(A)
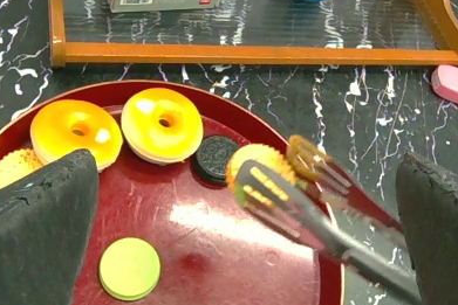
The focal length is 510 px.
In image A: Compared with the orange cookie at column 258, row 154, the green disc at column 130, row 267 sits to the left in the photo.
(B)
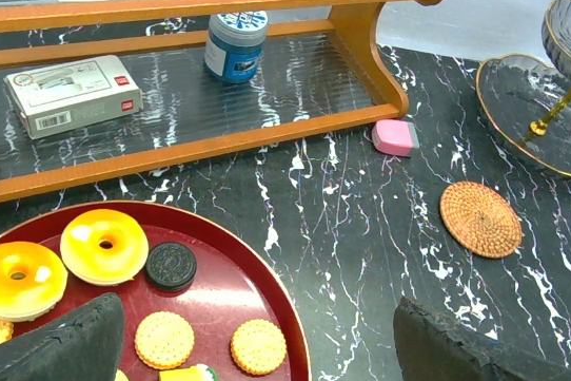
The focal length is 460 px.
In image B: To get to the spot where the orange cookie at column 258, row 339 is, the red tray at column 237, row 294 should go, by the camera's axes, 2cm to the right, 4cm down and 3cm back.
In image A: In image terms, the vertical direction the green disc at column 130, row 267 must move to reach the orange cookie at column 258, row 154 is up.
